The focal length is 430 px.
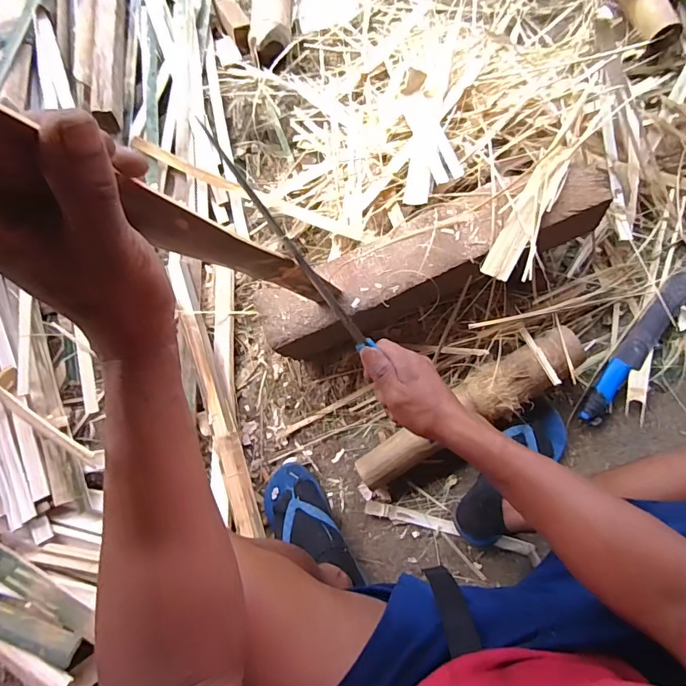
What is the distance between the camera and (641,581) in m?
0.335

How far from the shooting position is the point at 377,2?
3.511 ft

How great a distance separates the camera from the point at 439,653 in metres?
0.411

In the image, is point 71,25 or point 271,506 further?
point 71,25

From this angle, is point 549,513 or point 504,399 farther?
point 504,399

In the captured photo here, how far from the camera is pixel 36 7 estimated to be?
0.975m

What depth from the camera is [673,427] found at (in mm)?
739

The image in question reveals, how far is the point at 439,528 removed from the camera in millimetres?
736

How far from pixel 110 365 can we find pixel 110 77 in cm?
96.6

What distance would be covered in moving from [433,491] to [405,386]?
411mm

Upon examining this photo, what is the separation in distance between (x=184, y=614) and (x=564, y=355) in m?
0.645

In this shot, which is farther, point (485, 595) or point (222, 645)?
point (485, 595)

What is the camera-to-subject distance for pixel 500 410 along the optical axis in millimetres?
700

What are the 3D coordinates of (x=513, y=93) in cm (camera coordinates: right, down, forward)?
(31.5, -45.6, 79.6)

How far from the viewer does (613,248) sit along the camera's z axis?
2.620 ft

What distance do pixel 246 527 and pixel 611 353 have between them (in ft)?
2.342

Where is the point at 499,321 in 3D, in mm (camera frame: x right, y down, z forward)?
(270, -36, 732)

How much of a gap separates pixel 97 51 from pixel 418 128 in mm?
728

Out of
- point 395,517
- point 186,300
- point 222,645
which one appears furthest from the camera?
point 186,300

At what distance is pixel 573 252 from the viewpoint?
81.1 centimetres

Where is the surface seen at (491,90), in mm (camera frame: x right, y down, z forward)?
(271, -457, 791)

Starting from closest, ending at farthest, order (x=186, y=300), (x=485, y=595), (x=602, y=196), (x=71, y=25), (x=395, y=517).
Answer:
1. (x=485, y=595)
2. (x=602, y=196)
3. (x=395, y=517)
4. (x=186, y=300)
5. (x=71, y=25)

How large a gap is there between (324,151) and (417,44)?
0.306 metres
